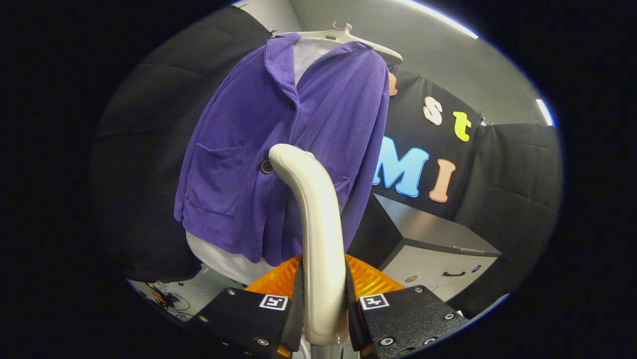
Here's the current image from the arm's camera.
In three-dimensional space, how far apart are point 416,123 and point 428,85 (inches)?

16.6

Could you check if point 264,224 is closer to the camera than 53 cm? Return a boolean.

true

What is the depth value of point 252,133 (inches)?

9.6

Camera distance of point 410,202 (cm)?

82.1

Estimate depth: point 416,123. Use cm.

76.4

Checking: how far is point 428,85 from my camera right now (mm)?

725

